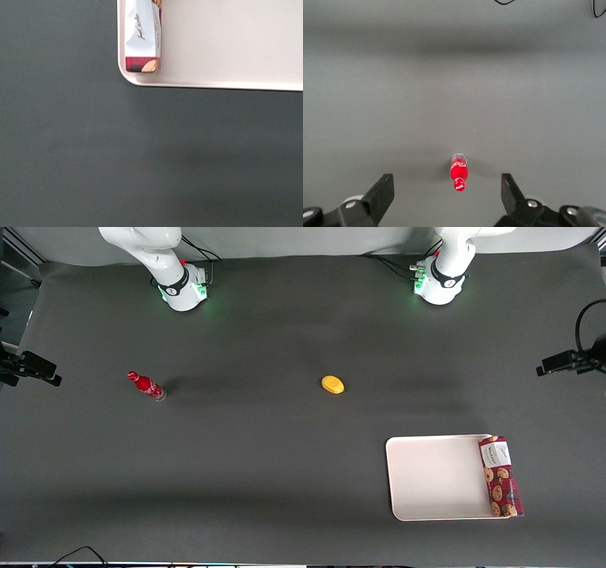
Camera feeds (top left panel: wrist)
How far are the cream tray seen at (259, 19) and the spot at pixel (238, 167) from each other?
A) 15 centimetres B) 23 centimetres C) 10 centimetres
B)
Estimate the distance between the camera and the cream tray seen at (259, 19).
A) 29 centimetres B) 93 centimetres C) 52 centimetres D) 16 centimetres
C)
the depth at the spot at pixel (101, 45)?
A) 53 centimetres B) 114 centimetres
A)
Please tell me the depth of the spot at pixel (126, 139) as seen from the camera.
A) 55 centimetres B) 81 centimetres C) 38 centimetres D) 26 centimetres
A)
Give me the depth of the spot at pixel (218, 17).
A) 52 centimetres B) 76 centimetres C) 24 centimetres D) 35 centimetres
A)
